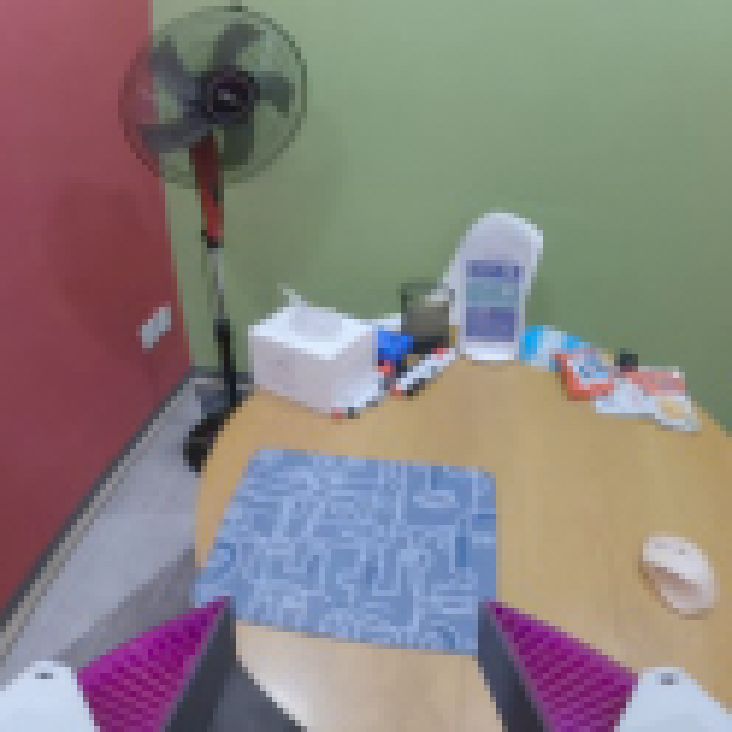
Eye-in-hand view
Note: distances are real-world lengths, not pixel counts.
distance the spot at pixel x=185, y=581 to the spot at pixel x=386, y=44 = 161.4 cm
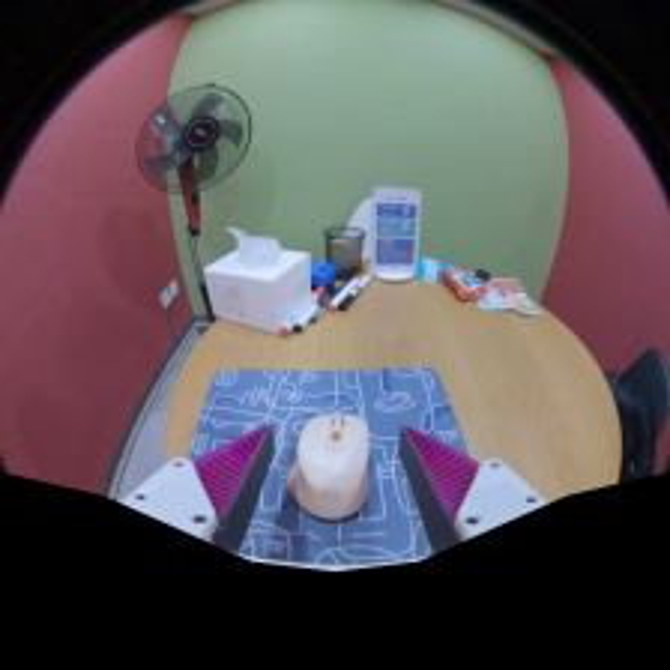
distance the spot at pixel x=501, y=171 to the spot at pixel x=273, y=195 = 122.1 cm
